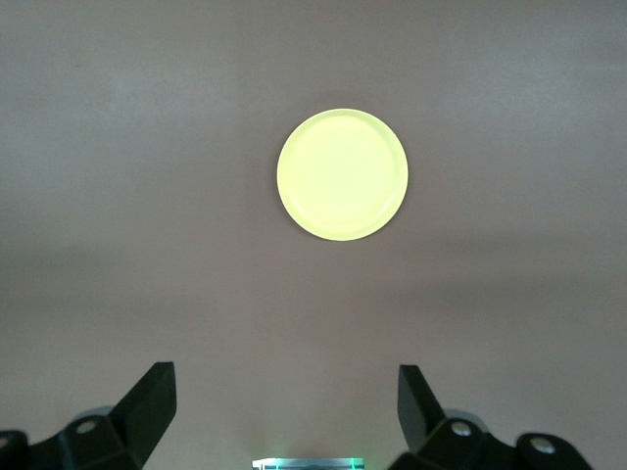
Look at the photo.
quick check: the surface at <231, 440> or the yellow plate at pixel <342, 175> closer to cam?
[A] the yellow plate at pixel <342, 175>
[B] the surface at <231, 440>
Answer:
[A] the yellow plate at pixel <342, 175>
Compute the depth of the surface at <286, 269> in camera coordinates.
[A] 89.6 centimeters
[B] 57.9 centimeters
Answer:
[B] 57.9 centimeters
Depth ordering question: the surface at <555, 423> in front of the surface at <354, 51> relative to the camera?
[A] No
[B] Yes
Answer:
[A] No
